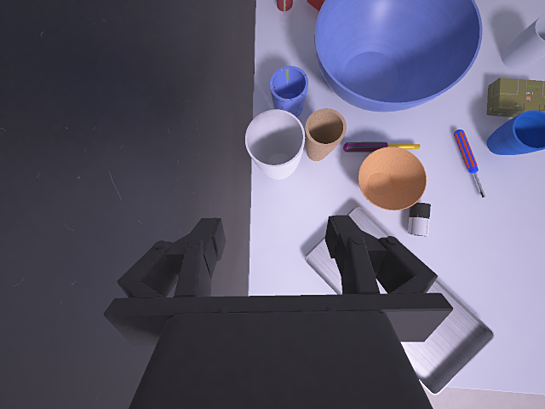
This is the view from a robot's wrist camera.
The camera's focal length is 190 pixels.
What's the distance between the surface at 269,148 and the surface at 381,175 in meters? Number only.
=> 0.195
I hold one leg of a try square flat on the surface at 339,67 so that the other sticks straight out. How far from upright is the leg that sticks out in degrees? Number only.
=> 39
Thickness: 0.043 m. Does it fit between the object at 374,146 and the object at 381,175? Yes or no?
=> No.
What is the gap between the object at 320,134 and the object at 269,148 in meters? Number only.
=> 0.008
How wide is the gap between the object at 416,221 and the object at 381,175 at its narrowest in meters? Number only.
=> 0.017
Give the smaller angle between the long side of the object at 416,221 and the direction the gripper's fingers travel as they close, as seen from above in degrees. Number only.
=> 80
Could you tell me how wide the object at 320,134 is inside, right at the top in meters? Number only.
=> 0.046
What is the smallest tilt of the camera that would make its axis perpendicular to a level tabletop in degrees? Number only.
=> 8
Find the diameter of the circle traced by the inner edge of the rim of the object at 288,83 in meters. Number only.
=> 0.052
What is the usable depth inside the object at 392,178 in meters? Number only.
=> 0.040
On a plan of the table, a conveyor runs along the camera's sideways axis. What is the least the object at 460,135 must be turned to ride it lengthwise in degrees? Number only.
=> 76
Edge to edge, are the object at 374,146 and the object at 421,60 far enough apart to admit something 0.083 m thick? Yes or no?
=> No.
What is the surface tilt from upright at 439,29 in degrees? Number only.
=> 34
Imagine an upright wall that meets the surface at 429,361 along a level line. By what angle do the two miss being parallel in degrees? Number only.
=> 90
